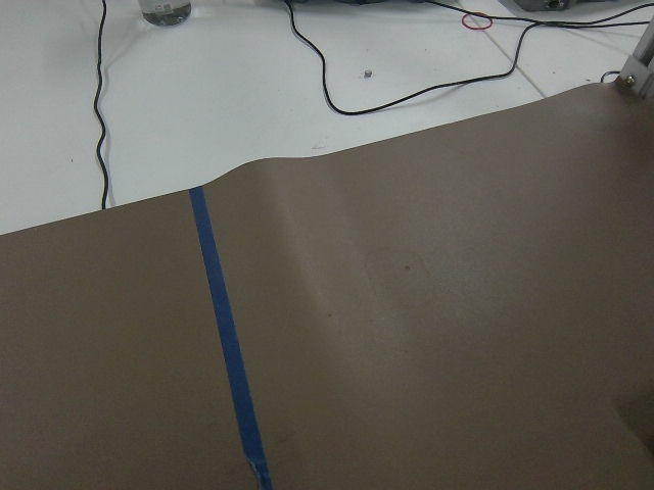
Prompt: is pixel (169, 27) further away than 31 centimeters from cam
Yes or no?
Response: Yes

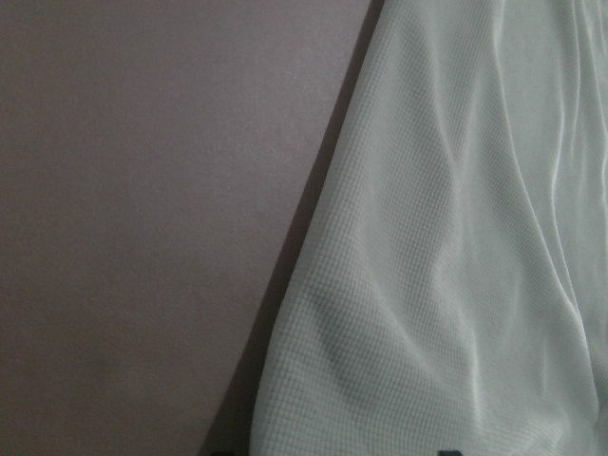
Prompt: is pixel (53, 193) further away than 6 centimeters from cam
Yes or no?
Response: Yes

